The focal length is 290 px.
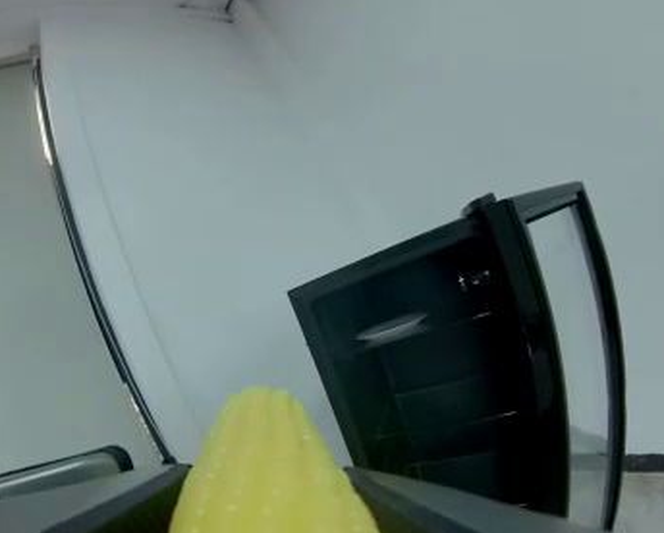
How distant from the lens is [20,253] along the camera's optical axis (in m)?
0.649

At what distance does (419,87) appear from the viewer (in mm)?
1040

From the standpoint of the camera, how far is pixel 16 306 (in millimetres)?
596

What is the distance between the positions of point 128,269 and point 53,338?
37.3 centimetres

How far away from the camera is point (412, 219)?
3.874 ft

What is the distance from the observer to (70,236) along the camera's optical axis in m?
0.783

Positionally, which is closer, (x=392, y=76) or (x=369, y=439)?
(x=369, y=439)

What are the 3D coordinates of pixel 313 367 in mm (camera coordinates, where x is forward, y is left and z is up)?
(1018, 60, -366)

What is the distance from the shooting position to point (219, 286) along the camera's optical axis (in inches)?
34.67

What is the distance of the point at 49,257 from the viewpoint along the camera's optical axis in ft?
2.343

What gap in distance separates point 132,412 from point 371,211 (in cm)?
120.6

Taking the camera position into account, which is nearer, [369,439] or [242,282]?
[369,439]

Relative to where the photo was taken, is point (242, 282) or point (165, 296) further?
point (242, 282)

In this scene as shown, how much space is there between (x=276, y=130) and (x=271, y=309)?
2.789 ft

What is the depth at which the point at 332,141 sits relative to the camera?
4.272 feet

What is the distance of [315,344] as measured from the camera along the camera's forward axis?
0.549m

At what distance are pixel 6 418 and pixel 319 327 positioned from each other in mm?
995

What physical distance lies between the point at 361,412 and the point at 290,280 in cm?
60.1

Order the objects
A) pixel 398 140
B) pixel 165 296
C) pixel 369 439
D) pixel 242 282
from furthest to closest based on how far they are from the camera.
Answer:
1. pixel 398 140
2. pixel 242 282
3. pixel 165 296
4. pixel 369 439

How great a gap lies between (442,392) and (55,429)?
46.86 inches

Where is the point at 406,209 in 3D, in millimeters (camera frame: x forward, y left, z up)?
(1188, -295, 228)

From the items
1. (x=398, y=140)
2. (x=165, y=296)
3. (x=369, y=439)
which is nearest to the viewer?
(x=369, y=439)

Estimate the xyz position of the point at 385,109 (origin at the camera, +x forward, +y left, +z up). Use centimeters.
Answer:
(113.7, -21.9, 61.8)
